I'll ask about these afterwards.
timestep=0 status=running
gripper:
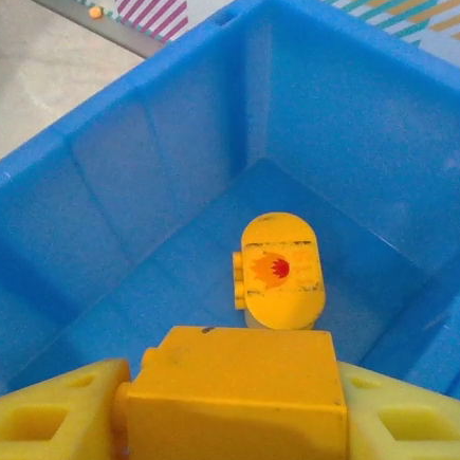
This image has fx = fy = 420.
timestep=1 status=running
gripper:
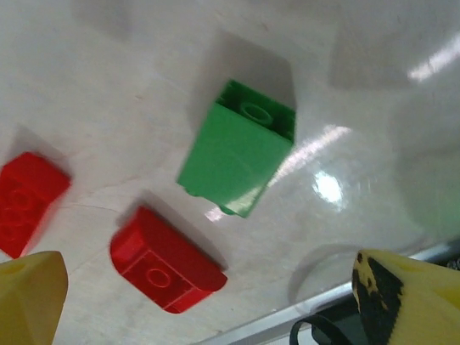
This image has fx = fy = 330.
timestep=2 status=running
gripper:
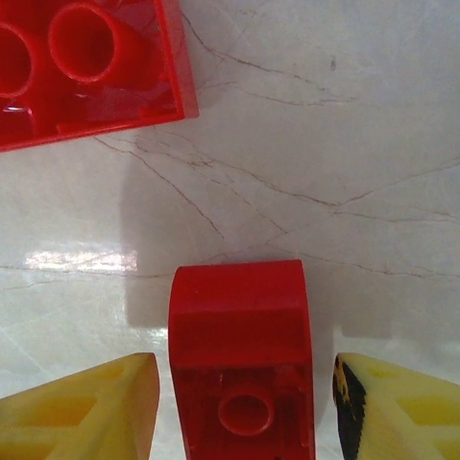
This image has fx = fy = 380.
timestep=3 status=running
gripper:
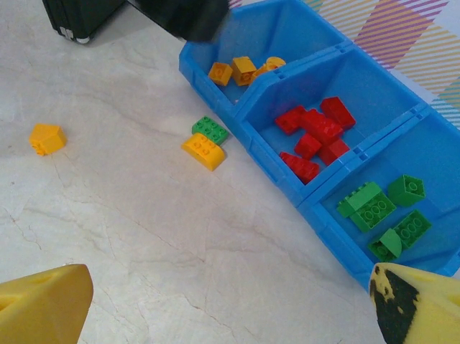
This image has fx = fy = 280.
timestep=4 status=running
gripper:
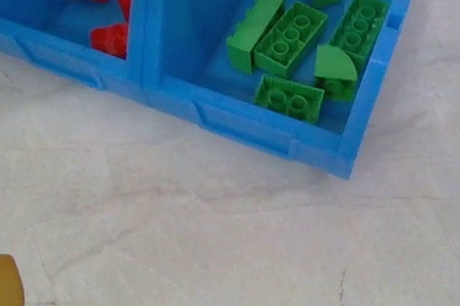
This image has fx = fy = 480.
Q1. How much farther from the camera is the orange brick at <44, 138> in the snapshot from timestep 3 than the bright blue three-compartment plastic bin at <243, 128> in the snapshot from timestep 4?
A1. 5.0 centimetres.

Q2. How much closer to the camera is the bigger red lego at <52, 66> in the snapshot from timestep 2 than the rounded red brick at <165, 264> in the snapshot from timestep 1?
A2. 10.1 centimetres.

